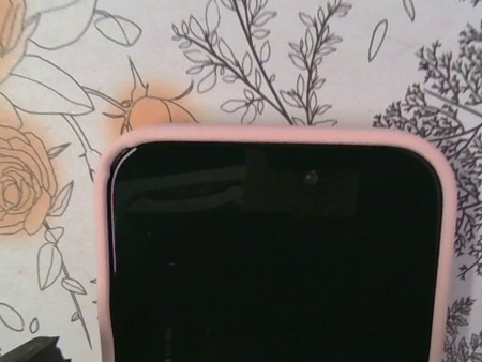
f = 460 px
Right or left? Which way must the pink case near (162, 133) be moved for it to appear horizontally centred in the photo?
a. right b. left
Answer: a
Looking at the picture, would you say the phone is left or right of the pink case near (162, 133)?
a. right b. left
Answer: a
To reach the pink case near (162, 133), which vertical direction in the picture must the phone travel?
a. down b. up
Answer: b
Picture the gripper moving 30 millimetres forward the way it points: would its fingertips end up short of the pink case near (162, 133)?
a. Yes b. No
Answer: b
